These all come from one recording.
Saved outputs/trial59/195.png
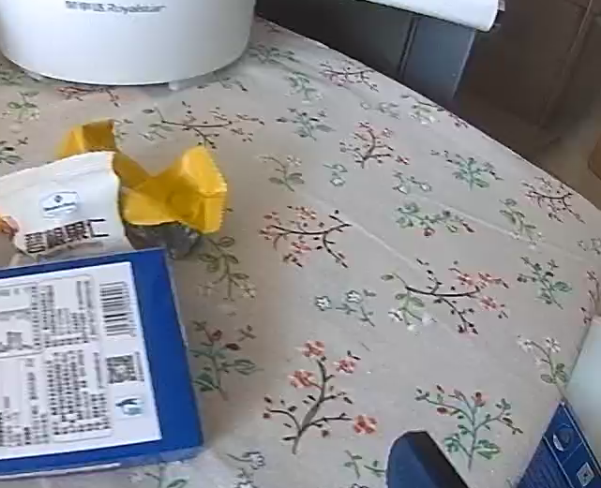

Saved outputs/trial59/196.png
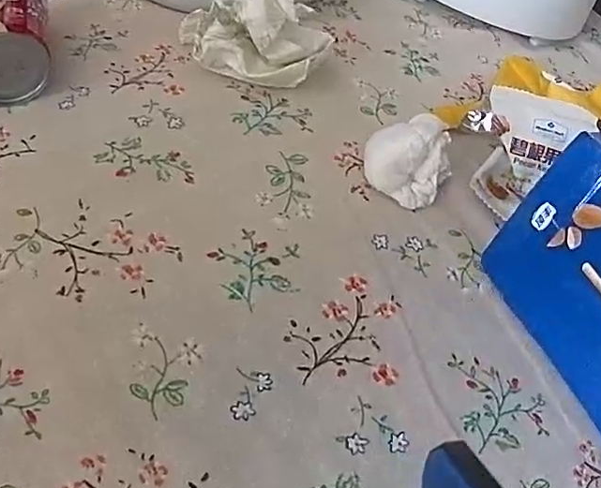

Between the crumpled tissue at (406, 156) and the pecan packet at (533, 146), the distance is 84 mm.
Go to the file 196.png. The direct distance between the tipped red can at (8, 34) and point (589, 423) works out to 350 mm.
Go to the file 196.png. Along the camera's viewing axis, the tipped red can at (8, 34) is 262 mm out.
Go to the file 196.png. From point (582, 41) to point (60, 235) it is 478 mm.
